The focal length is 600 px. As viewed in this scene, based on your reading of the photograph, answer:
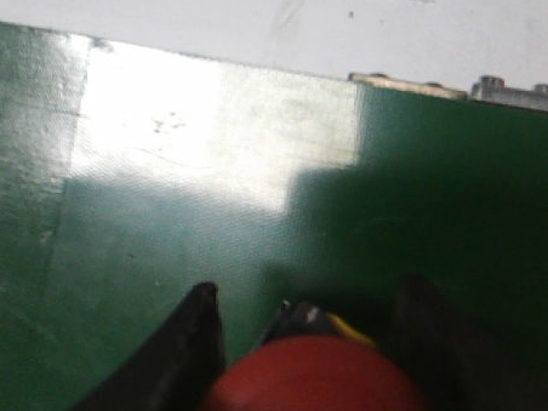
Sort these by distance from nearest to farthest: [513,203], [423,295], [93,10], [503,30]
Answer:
[423,295]
[513,203]
[503,30]
[93,10]

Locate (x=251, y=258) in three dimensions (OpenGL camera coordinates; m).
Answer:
(-0.006, -0.014, -0.162)

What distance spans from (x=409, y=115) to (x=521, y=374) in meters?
0.090

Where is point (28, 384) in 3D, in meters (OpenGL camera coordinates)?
(-0.066, -0.048, -0.170)

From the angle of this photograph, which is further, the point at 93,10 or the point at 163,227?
the point at 93,10

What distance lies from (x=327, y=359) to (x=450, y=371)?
19 millimetres

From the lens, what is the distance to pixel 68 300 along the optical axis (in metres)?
0.169

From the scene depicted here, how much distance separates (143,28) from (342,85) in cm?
11.7

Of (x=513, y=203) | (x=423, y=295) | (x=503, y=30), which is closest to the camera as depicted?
(x=423, y=295)

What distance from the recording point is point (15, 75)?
172 mm

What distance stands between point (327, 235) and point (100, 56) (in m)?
0.081

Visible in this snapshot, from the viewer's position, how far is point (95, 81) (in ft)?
0.553

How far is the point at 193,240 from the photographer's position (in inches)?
6.47

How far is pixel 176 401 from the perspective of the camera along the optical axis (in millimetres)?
83

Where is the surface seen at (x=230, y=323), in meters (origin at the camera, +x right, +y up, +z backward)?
(-0.011, -0.031, -0.162)

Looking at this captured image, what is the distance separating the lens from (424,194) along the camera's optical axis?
156 mm

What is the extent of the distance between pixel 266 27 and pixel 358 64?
4.0cm

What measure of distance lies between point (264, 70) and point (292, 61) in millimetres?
75

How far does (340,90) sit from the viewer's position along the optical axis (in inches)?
6.26

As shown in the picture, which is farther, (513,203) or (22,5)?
(22,5)

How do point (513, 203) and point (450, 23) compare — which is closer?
point (513, 203)

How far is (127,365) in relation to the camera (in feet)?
0.286

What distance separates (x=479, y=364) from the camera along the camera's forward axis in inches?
3.21
